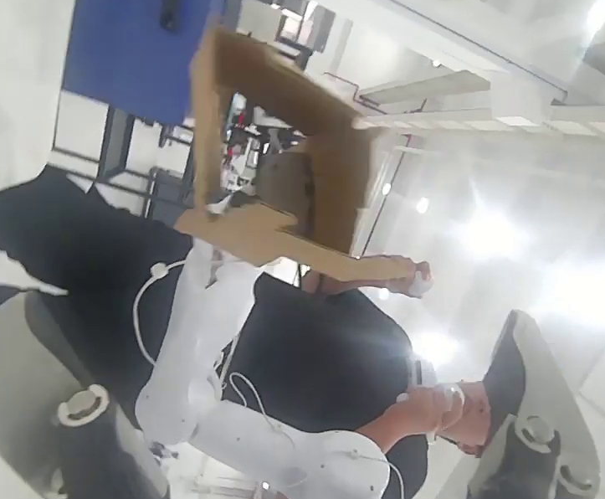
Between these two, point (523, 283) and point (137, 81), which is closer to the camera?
point (137, 81)

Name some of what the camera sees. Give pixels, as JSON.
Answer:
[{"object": "carton", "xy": [285, 140]}]

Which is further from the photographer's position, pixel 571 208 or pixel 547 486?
pixel 571 208

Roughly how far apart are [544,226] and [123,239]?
617.5cm

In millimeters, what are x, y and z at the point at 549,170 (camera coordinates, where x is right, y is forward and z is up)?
(3572, 5789, 1151)

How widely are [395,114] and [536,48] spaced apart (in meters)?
2.601

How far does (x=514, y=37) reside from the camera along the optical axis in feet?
18.912

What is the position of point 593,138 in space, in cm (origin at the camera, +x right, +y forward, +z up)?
(403.3, 551.1, 154.8)

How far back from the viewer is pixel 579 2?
538.1 centimetres

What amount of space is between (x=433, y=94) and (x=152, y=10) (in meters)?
7.479

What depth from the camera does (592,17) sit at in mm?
5262

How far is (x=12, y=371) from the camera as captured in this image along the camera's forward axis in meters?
0.082

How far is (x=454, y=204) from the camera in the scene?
6.786 m

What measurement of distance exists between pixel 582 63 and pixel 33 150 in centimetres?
733.7

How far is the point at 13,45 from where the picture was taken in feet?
1.389

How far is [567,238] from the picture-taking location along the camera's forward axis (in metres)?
5.382

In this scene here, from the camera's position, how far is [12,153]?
47.3cm

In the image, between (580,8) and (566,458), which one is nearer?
(566,458)
